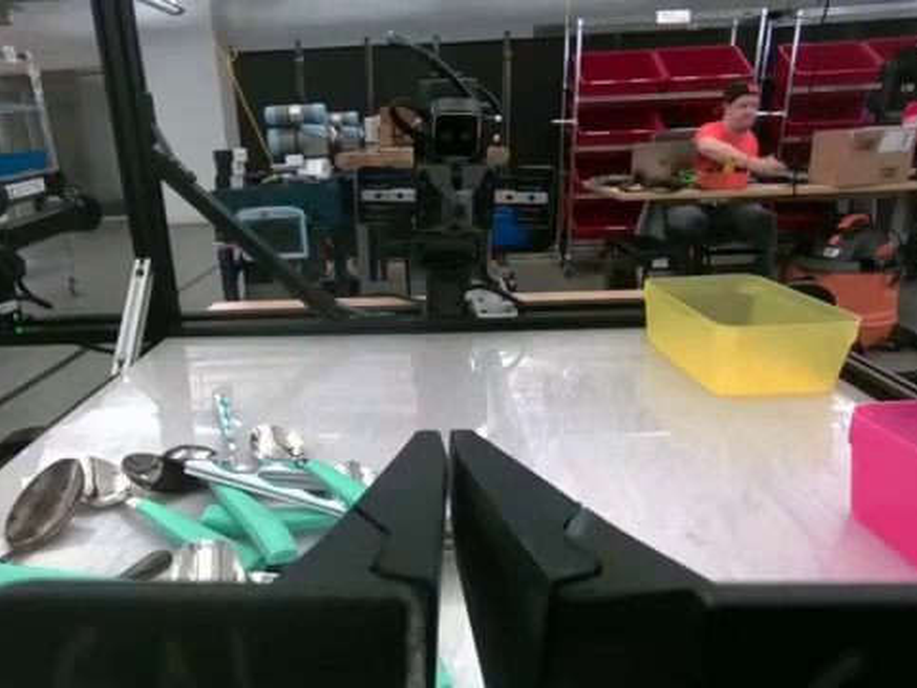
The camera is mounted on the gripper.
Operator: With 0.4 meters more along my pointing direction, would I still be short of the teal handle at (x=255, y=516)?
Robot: no
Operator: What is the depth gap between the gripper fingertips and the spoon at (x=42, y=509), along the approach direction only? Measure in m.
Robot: roughly 0.235 meters
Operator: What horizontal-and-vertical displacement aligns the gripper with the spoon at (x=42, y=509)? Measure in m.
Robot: left: 0.228 meters, down: 0.179 meters
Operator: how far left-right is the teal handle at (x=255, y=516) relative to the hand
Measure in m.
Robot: left: 0.087 meters
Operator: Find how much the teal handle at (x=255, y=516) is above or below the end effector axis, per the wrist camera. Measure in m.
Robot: down: 0.167 meters
